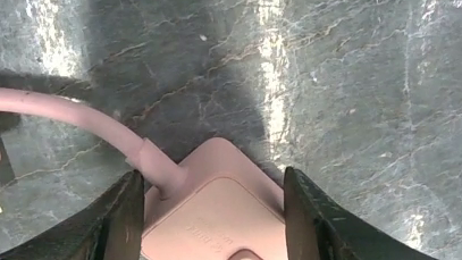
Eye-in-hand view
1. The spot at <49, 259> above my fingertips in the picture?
No.
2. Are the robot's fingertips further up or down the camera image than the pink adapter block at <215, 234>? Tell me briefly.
The robot's fingertips are further up in the camera image.
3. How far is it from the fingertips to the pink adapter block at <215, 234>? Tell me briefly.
Around 1.7 cm, I'd say.
